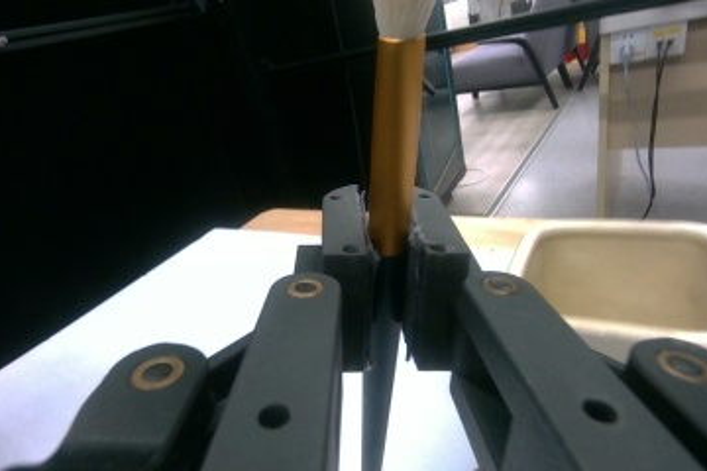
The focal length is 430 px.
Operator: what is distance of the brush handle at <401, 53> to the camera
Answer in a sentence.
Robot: Relative to the camera, the brush handle at <401, 53> sits at a depth of 79 mm.
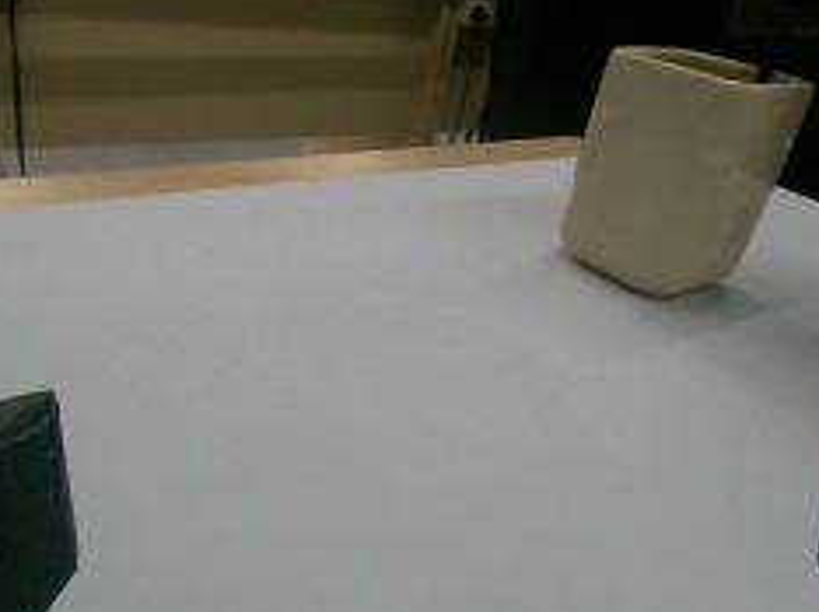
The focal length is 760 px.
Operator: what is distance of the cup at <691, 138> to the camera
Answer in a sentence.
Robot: Relative to the camera, the cup at <691, 138> sits at a depth of 350 mm.
